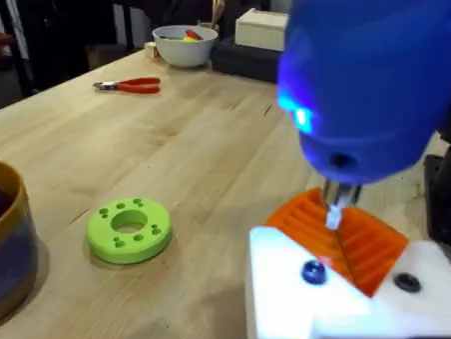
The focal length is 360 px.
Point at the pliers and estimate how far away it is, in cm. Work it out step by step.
Position in the image: (128, 86)
Edges: (94, 85), (160, 85)
Apparent size = 160 - 94 = 66 px
Actual size: about 13.1 cm
Distance from the camera = focal length * actual size / apparent size = 360 * 13.1 / 66 = 71.5 cm
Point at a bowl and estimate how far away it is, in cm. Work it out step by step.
Position in the image: (187, 45)
Edges: (156, 46), (213, 46)
Apparent size = 213 - 156 = 57 px
Actual size: about 13.0 cm
Distance from the camera = focal length * actual size / apparent size = 360 * 13.0 / 57 = 82.1 cm
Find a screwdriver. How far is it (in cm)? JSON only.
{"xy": [375, 91], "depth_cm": 7.6}
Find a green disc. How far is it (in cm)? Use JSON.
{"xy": [128, 227], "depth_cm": 40.4}
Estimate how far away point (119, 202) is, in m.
0.411
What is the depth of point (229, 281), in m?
0.354
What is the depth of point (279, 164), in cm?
53.1
